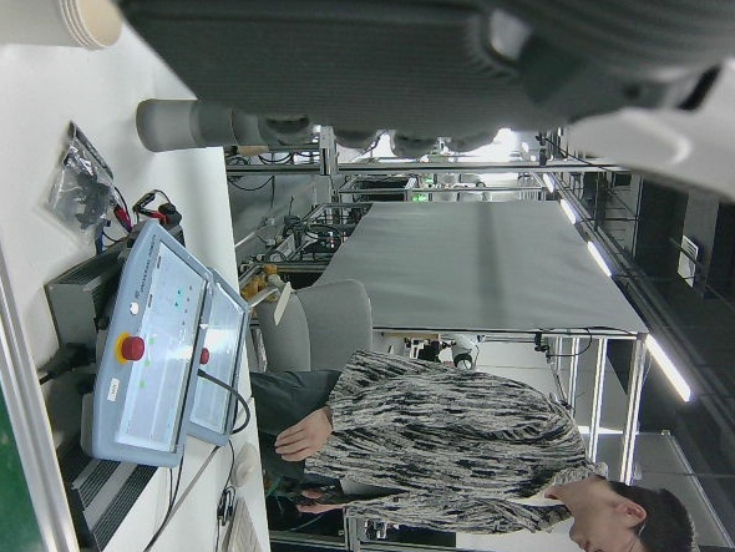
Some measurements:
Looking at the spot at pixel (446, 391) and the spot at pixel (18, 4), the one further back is the spot at pixel (446, 391).
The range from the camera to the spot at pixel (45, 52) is 70.0 cm.
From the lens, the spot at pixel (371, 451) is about 143.9 cm away.
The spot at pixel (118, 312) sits 69.6 cm from the camera.
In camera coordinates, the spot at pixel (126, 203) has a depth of 85.4 cm.
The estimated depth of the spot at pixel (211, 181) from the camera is 113.0 cm.
